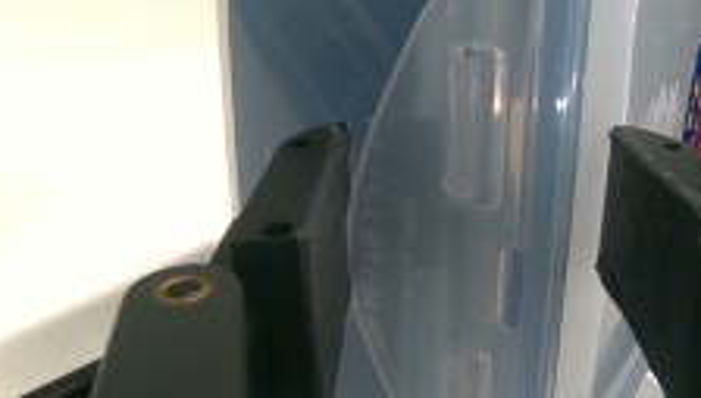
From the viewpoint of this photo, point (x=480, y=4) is four inches away.
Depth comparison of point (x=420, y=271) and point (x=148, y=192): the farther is point (x=148, y=192).
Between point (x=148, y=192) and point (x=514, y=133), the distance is fourteen inches.
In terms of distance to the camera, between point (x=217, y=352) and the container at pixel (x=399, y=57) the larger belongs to the container at pixel (x=399, y=57).
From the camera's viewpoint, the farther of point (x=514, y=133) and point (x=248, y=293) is point (x=514, y=133).
